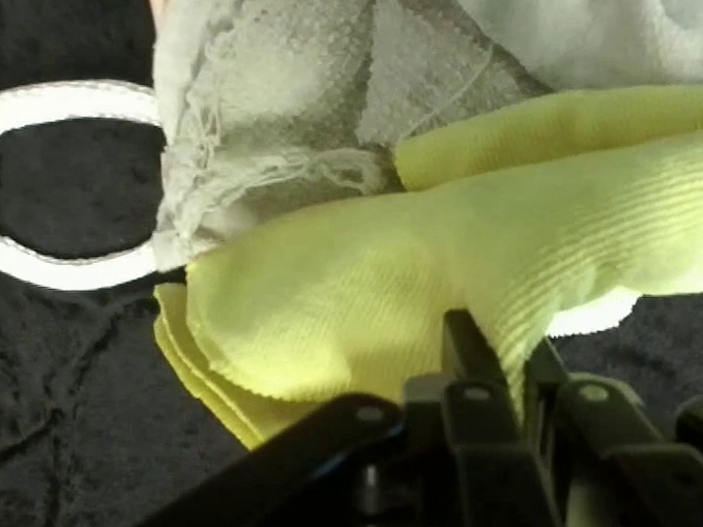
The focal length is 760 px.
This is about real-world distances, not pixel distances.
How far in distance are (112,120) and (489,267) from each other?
215 mm

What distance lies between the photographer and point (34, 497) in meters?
0.412

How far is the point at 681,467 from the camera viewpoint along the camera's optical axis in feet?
0.329

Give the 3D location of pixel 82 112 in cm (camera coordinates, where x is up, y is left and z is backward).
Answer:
(6.2, 11.0, -31.1)

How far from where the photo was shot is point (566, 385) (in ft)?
0.435

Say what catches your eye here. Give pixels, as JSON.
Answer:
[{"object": "yellow cloth", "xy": [351, 295]}]

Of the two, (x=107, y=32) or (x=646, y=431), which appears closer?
(x=646, y=431)

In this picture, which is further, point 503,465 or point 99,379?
point 99,379

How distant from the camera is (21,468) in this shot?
400 millimetres

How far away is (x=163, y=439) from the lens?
411 mm

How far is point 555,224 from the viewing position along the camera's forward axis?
15.2 cm

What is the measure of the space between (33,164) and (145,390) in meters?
0.132

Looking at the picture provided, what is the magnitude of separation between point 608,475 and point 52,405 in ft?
1.103

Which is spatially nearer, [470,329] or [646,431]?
[646,431]

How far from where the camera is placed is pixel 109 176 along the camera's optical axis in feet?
1.082

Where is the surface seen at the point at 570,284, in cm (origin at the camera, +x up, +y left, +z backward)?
(-0.4, -4.4, -15.1)

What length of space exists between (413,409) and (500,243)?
0.141 feet

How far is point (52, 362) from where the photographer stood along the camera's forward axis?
371 mm
